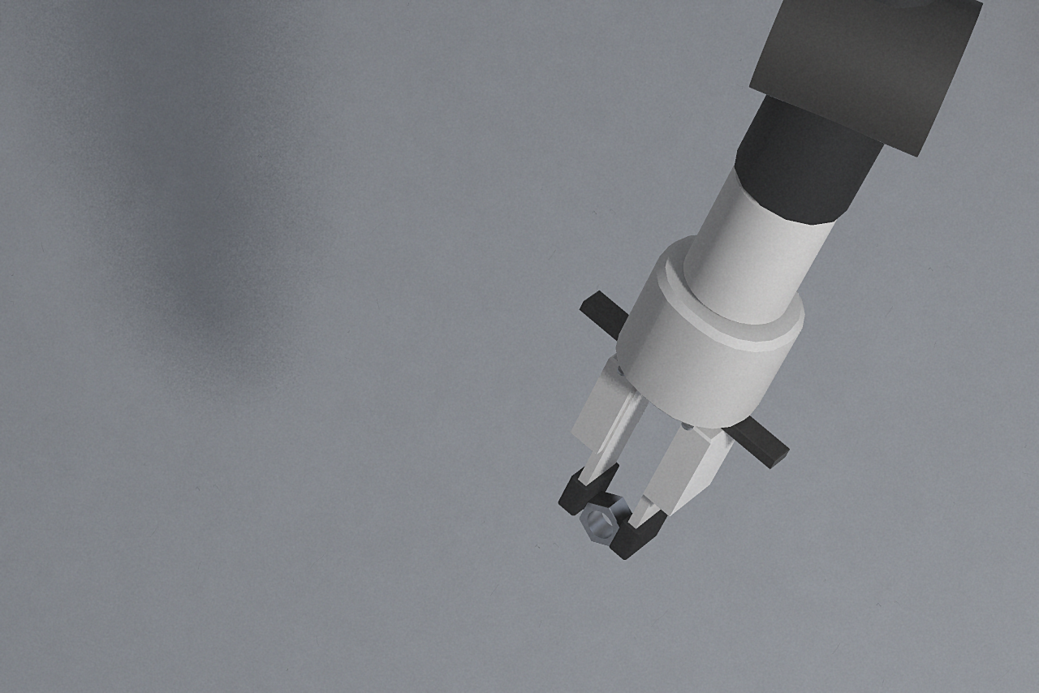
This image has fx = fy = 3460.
Between pixel (1028, 259) and the nut at (596, 518), the one closer to the camera is the nut at (596, 518).
The distance of pixel (1028, 259) from pixel (760, 185) is about 0.5 meters.
Looking through the camera, pixel (884, 133) is about 1.2 meters away.
The depth of pixel (316, 631) is 1.8 meters.
The scene depth at pixel (643, 537) is 1.4 meters.
Pixel (954, 2) lies at roughly 1.2 meters from the camera.
The straight-line distance between the nut at (596, 518) and pixel (782, 376) is 0.4 meters.
Looking through the camera, pixel (760, 185) is about 1.3 meters away.
